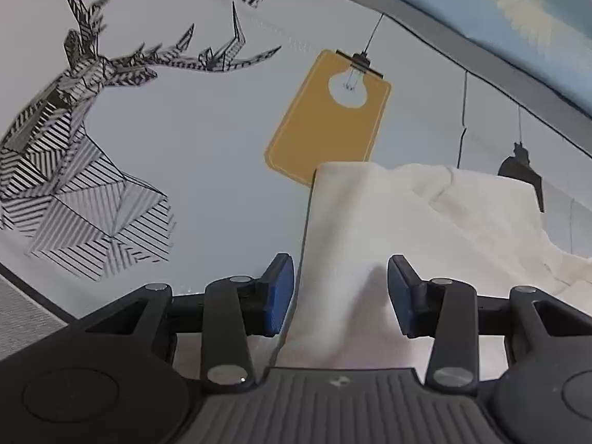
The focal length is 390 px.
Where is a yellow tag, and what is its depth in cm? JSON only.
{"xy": [331, 120], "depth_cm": 25.1}
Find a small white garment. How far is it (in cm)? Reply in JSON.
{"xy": [469, 227], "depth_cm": 22.4}
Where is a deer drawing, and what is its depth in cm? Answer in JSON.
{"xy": [84, 215], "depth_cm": 16.2}
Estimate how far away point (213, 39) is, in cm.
24.5
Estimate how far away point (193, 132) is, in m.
0.21
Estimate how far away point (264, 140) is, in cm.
22.4
